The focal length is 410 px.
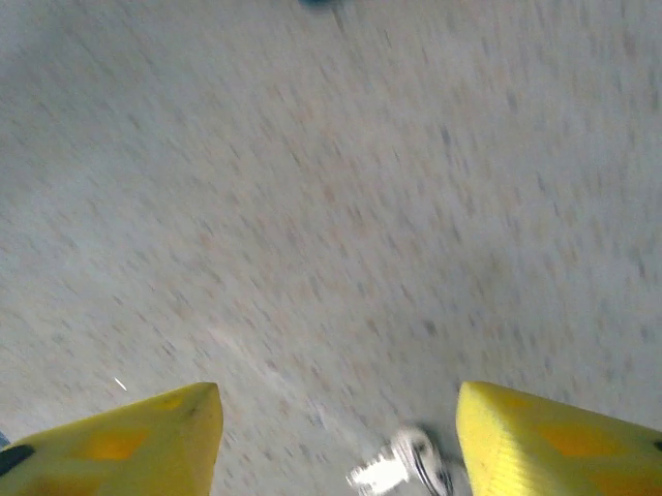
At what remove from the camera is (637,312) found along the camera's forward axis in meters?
0.135

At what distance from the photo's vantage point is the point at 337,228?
17.0 cm

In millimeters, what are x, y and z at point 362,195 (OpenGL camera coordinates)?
(12, 23, -167)

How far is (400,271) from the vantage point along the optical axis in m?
0.161

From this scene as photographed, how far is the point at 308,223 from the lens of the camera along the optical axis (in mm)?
174

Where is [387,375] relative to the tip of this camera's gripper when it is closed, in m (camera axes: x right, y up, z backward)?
(0.020, -0.015, -0.068)

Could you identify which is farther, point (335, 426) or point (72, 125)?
point (72, 125)

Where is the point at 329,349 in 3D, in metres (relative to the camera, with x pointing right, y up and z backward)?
(-0.001, -0.041, -0.169)

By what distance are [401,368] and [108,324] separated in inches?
5.95

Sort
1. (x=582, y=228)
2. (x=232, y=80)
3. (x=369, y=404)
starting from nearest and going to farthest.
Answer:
1. (x=582, y=228)
2. (x=369, y=404)
3. (x=232, y=80)

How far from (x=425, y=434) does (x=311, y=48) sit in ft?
0.550

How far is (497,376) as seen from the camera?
14.8 centimetres

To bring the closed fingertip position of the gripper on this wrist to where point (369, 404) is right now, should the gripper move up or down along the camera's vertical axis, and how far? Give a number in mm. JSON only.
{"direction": "down", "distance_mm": 27}

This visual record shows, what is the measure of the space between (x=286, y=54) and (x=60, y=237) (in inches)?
6.17

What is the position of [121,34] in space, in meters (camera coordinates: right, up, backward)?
(-0.111, 0.115, -0.211)

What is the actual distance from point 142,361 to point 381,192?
0.143 meters

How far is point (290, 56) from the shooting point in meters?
0.180

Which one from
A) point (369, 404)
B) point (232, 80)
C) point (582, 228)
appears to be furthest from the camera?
point (232, 80)

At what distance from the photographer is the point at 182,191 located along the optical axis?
0.195 metres

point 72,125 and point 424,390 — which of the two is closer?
point 424,390

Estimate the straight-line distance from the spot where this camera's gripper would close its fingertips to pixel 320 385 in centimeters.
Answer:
8.0

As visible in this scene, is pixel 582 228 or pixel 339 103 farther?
pixel 339 103

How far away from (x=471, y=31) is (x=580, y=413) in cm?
14.2

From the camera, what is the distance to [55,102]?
0.225 metres

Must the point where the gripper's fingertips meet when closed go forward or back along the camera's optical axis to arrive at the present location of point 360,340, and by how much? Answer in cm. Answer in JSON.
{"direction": "forward", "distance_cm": 7.2}

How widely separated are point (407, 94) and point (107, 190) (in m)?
0.159

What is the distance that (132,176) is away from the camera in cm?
20.5
